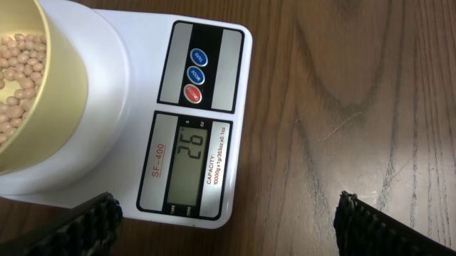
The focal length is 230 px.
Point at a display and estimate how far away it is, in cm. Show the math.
Location: (192, 136)
Endpoints: (181, 204), (194, 128)
Size in pixels = √((194 − 181)² + (204 − 128)²) = 77 px
Real size ≈ 5.2 cm
Distance from the camera = focal length × real size / size in pixels = 230 × 5.2 / 77 = 15.5 cm
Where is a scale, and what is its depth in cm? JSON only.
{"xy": [167, 61], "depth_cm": 17.1}
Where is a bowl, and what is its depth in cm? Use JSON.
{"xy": [45, 131], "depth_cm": 11.4}
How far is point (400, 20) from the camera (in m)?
0.190
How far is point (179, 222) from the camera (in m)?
0.149
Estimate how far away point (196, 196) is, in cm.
15.4
